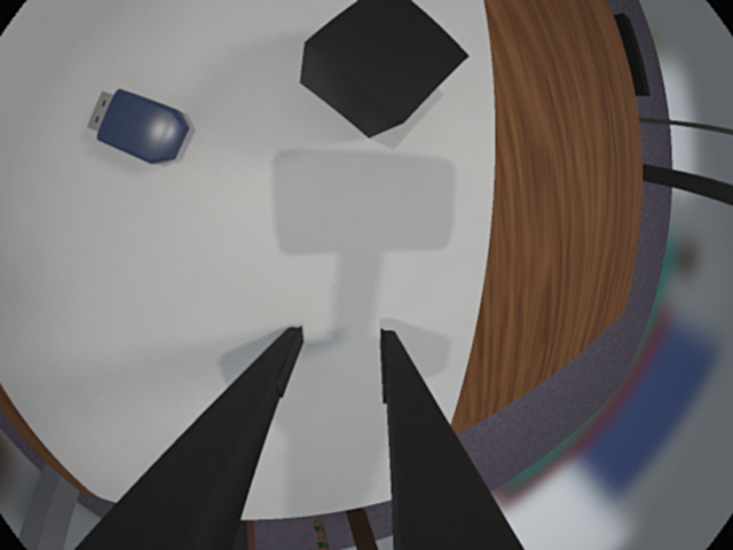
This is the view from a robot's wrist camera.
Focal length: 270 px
camera to the block at <378, 62> longer than camera to the spot at pixel <510, 374>?
Answer: No
Could you figure out which of the spot at pixel <506, 70> and the plug at <139, 126> is farther away?
Answer: spot at pixel <506, 70>
What is the true 3D distance from the block at <378, 62> to the plug at <139, 126> (centimetres)? No need to be exact. Digits only.
Answer: 8
Say the depth of the spot at pixel <455, 171>. (Unit: centimetres) No need to be exact. Digits only.
Answer: 10
Can you tell how far the spot at pixel <414, 343> is from the camera (centimetres)? No need to be exact. Digits only.
Answer: 12
